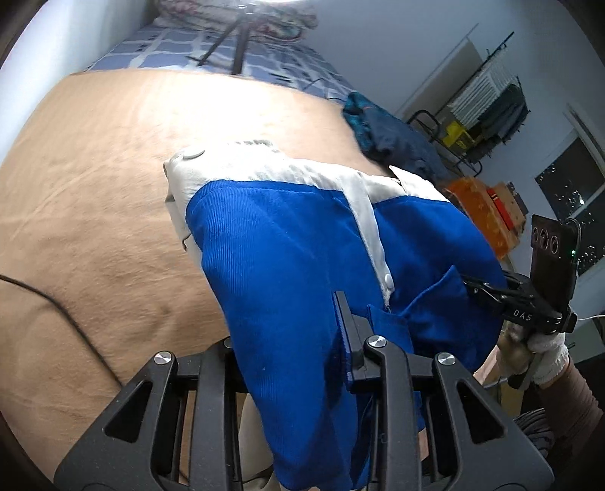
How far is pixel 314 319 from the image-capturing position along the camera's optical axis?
8.6 cm

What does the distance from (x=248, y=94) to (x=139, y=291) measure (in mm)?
437

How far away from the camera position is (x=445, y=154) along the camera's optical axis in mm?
2534

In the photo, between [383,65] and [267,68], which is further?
[383,65]

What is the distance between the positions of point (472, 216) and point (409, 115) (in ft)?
4.610

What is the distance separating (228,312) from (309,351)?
0.032 meters

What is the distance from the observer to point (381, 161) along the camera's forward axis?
485mm

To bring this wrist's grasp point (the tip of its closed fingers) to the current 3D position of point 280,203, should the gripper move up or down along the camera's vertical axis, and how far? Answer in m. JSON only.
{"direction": "up", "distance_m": 0.052}

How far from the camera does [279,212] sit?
0.351ft

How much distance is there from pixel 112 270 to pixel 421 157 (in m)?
0.623

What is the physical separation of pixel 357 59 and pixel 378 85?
39.5 cm

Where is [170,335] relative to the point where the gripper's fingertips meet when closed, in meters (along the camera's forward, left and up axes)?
(0.034, 0.115, -0.049)

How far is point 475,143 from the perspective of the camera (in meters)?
2.020

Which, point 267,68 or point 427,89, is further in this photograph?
point 427,89

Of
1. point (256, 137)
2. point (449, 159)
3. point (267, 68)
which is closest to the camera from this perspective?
point (256, 137)

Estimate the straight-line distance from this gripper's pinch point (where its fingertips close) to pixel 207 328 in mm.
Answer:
112

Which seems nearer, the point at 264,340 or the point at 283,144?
the point at 264,340

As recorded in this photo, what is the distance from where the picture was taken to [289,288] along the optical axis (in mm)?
84

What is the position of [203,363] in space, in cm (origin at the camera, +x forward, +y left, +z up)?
(6.5, 3.4, -4.3)

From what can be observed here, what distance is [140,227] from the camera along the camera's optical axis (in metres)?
0.195

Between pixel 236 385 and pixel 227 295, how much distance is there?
0.033 m

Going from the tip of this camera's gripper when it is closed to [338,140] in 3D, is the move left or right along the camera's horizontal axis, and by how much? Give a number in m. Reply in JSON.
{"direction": "right", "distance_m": 0.079}

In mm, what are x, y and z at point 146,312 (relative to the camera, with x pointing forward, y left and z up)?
(162, 138, -65)

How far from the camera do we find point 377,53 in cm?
143.1

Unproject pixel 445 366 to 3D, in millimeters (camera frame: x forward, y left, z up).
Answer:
(58, -48, -43)

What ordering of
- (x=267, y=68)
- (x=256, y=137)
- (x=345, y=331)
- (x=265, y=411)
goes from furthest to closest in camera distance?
(x=267, y=68) → (x=256, y=137) → (x=345, y=331) → (x=265, y=411)

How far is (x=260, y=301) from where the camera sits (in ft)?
0.245
